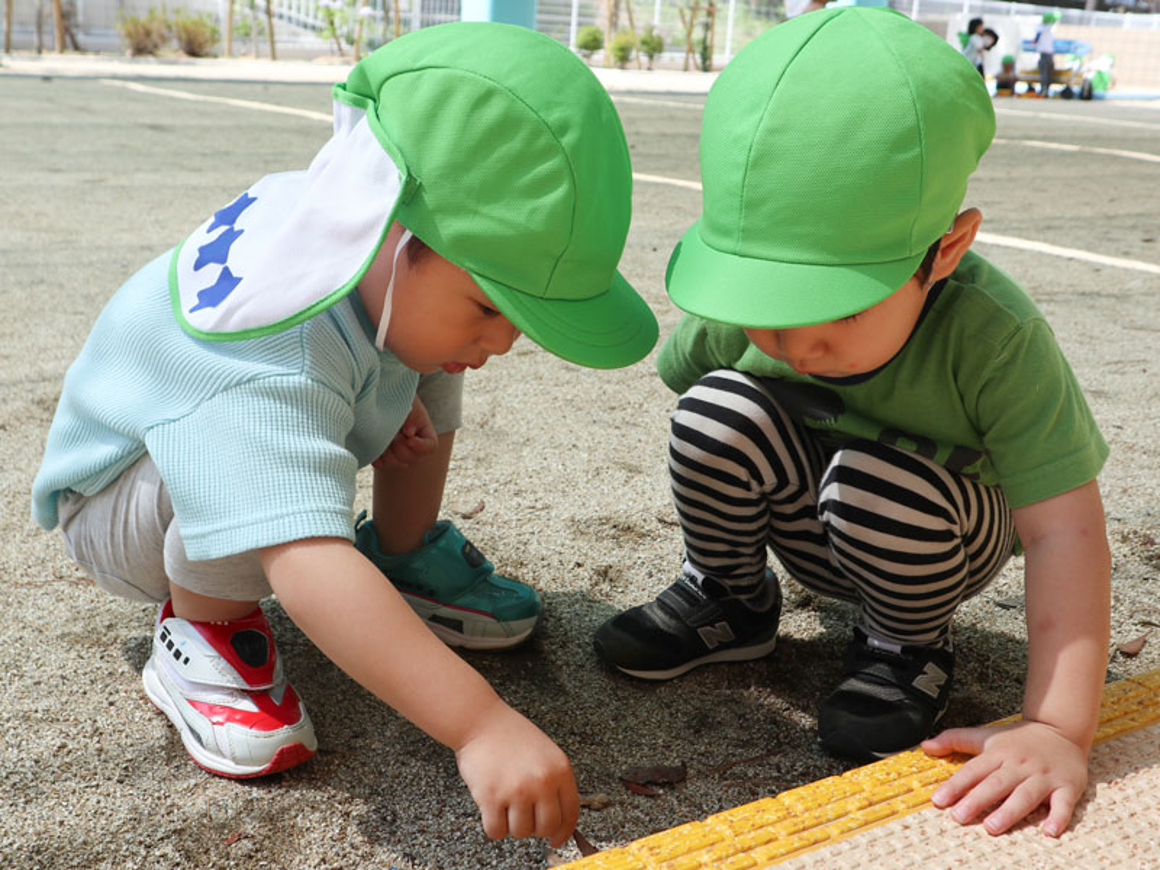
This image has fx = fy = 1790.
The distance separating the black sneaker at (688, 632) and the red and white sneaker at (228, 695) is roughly 29.7 cm.
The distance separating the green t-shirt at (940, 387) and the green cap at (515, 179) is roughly 28.4 cm.
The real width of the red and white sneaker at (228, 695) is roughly 7.4 cm.
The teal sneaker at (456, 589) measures 6.2 cm across.
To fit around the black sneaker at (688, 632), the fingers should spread 6.1 cm.
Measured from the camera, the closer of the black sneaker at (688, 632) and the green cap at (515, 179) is the green cap.
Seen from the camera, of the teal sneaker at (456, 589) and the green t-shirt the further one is the teal sneaker.
